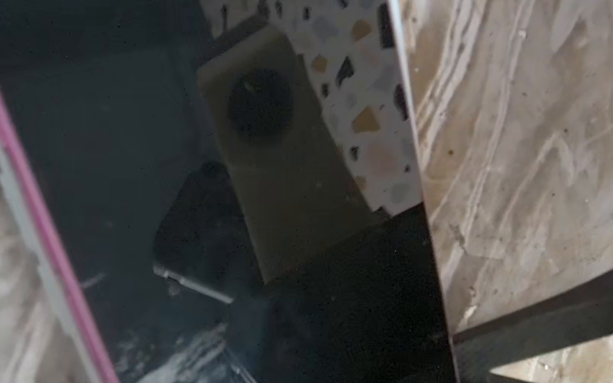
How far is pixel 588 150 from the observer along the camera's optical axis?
167 millimetres

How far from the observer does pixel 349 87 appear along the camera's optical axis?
109 mm

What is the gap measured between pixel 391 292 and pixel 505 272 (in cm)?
5.2

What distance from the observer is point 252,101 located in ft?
0.318

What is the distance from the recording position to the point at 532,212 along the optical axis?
6.07 inches

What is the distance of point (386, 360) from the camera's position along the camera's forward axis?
11.1 centimetres

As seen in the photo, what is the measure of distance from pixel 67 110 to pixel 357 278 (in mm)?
62

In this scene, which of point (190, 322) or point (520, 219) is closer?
point (190, 322)

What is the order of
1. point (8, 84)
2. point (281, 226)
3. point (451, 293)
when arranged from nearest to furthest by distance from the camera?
point (8, 84) → point (281, 226) → point (451, 293)

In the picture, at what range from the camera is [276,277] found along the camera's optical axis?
0.319ft

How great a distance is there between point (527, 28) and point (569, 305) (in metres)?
0.068

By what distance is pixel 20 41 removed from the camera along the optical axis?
7.7 cm

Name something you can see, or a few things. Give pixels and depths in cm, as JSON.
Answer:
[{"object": "phone", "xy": [198, 194], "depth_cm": 9.0}]

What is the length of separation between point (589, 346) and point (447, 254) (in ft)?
0.248

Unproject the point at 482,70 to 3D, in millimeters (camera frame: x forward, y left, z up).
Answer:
(141, -41, 25)

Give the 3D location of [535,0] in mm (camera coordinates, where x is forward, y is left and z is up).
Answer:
(150, -55, 41)

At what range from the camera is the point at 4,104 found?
7.5cm

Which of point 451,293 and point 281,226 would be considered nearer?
point 281,226
